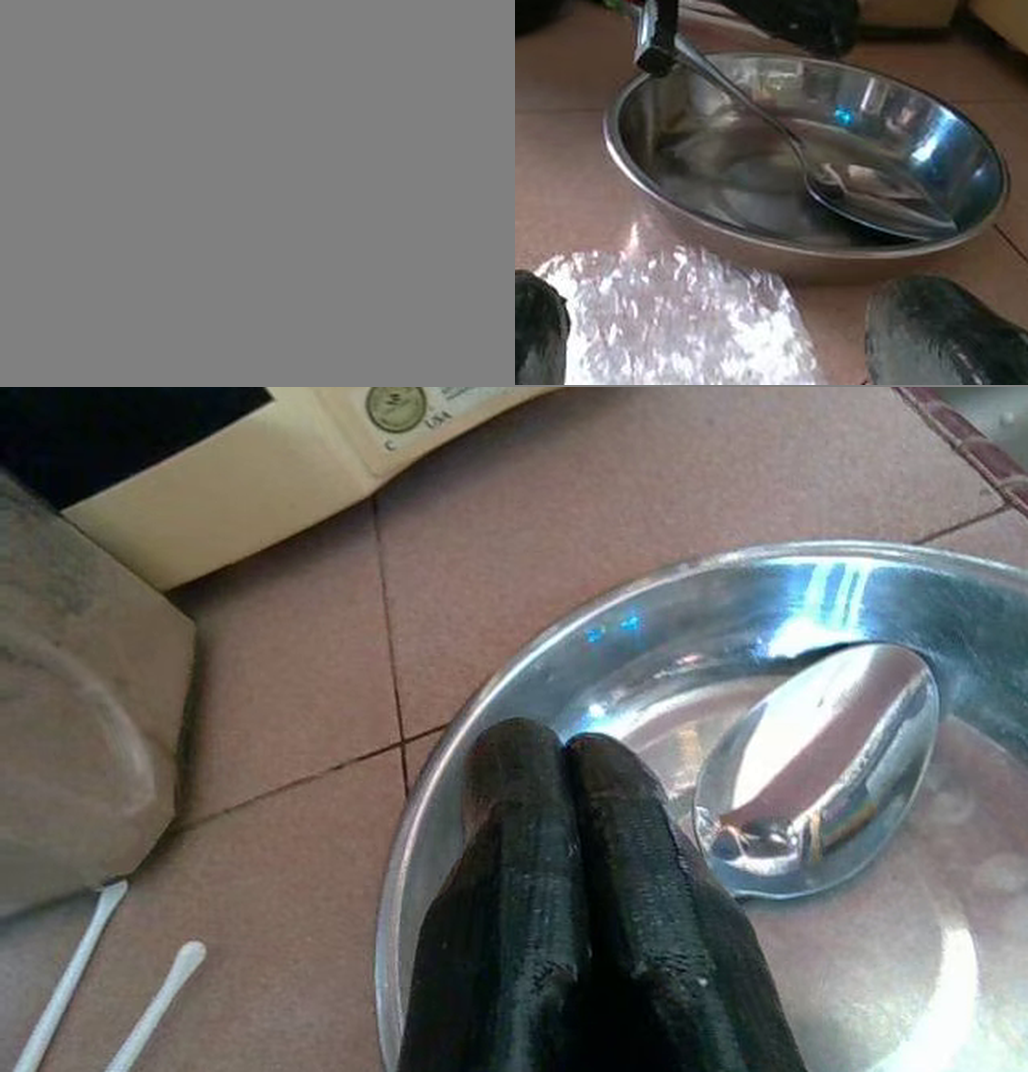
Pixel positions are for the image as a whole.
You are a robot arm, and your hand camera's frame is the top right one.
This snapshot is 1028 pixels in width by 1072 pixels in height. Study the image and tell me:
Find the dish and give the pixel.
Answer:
[935,209]

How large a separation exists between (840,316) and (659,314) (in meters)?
0.095

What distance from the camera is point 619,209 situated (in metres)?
0.310

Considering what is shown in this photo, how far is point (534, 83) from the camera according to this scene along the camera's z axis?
1.332 feet

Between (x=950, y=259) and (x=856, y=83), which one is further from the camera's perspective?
(x=856, y=83)

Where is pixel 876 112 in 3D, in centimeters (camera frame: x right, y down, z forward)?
(5.0, -3.9, 37.1)

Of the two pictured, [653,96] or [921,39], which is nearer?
[653,96]

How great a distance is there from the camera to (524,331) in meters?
0.079

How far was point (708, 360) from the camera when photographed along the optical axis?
184 mm

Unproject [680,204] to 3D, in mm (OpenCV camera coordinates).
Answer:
(-33, 4, 261)

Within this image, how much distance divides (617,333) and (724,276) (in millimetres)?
36

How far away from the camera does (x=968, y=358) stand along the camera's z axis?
2.99 inches

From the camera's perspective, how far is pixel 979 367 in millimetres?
74

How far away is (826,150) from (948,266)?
83 millimetres

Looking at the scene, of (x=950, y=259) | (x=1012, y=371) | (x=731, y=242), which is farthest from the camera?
(x=950, y=259)

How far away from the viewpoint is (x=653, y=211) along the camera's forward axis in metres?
0.311

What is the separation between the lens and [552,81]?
1.339 ft
